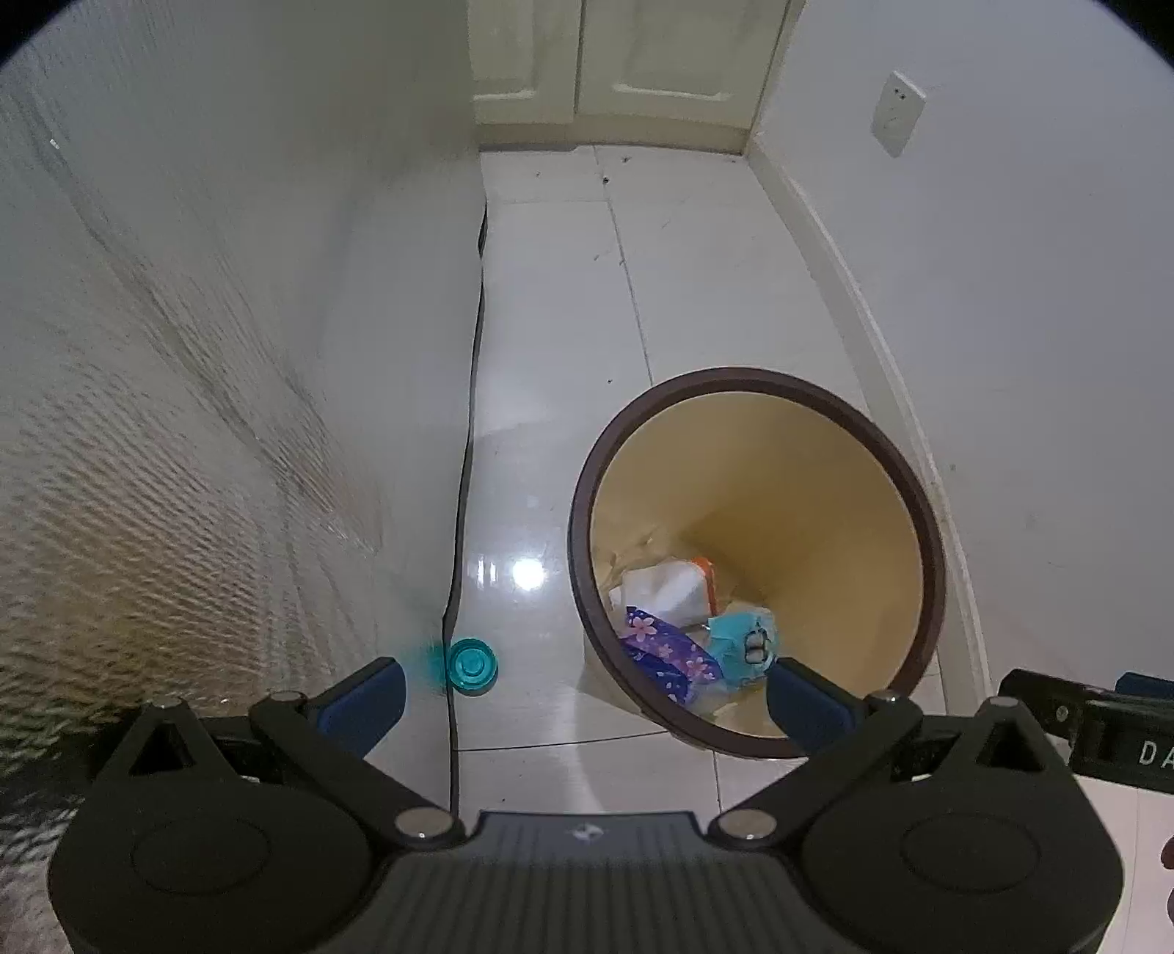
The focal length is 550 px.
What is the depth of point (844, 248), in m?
0.67
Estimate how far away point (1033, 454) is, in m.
0.40
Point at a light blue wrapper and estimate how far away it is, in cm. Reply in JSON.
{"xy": [745, 638], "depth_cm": 47.8}
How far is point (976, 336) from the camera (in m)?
0.46
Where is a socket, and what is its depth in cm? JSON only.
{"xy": [897, 114], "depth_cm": 45.8}
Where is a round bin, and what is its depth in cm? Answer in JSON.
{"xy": [928, 529], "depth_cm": 31.8}
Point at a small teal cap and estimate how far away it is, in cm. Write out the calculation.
Pixel: (473, 664)
Opposite edges: (470, 637), (472, 696)
Apparent span = sqrt((472 - 470)^2 + (696 - 637)^2) = 59 px
Physical span ≈ 5.8 cm
Depth = focal length * physical span / apparent span = 550 * 5.8 / 59 = 54.1 cm
